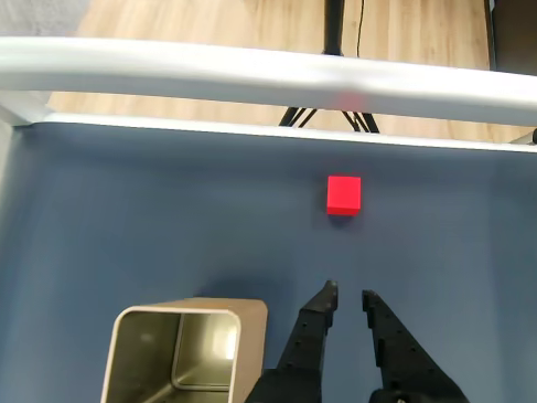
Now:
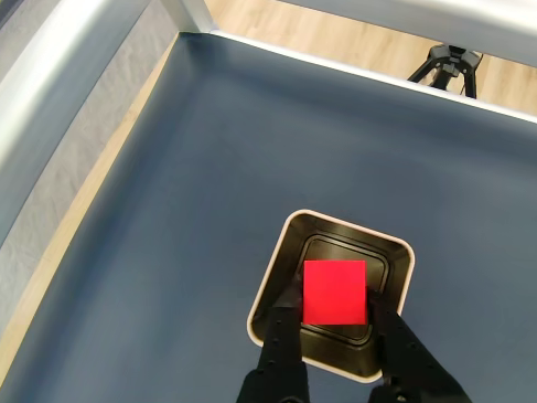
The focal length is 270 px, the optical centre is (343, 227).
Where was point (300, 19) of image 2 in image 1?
out of view
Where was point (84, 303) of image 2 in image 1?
out of view
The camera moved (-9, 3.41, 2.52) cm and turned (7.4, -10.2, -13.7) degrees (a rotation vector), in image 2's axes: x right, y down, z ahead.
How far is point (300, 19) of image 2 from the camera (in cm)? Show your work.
Match in image 1: out of view, so can't triangulate
Depth ≈ 143.6 cm
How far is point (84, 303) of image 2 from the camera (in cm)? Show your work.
Match in image 1: out of view, so can't triangulate
Depth ≈ 19.1 cm
